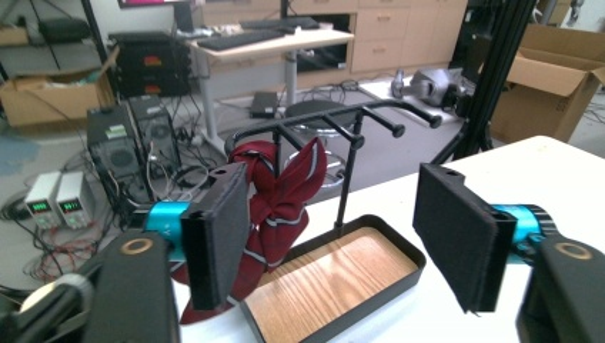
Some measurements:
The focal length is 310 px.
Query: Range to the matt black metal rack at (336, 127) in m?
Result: 0.26 m
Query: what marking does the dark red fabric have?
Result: It has thin pale grey stripes.
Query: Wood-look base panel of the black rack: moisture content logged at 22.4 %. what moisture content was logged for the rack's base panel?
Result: It was logged at 22.4 %.
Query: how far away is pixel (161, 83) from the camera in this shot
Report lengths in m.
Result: 2.51 m
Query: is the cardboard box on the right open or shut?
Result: It's open, with its flaps sticking out.
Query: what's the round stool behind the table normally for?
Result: It's normally used for sitting on.
